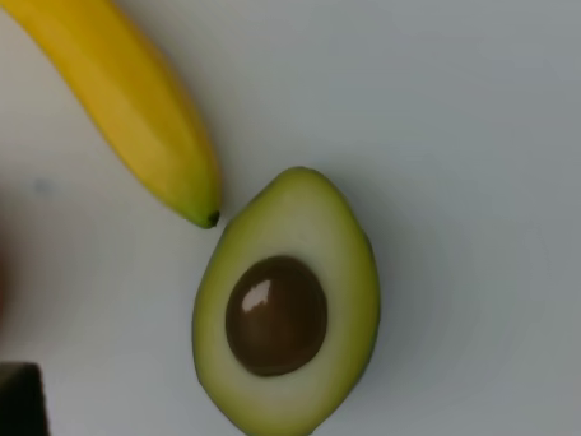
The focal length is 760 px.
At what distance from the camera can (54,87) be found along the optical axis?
0.313 metres

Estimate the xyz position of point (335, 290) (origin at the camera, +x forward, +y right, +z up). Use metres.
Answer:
(0.259, 0.015, -0.024)

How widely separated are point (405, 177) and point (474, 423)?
96 mm

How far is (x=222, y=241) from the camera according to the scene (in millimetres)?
276

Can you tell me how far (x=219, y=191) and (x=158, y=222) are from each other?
0.031 meters

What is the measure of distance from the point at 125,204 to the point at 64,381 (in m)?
0.071

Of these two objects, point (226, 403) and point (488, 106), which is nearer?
point (226, 403)

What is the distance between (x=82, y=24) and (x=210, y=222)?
84 millimetres

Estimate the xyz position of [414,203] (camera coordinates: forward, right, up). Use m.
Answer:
(0.296, 0.048, 0.006)

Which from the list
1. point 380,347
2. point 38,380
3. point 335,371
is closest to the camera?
point 38,380

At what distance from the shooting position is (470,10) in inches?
11.89

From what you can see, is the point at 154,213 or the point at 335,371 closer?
the point at 335,371

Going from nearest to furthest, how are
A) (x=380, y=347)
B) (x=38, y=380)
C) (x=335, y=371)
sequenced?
1. (x=38, y=380)
2. (x=335, y=371)
3. (x=380, y=347)

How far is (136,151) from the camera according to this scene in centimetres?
27.6

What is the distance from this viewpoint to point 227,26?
12.20 inches

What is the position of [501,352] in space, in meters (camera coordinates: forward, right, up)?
(0.286, 0.079, -0.050)

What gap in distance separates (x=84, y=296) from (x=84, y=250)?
1.8 cm

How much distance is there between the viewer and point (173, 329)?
29.8cm

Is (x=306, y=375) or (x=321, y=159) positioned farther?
(x=321, y=159)

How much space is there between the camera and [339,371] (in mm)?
253

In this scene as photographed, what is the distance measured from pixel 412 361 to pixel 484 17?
13.8 cm

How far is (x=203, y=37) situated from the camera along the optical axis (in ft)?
1.018

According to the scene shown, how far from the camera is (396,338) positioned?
291mm
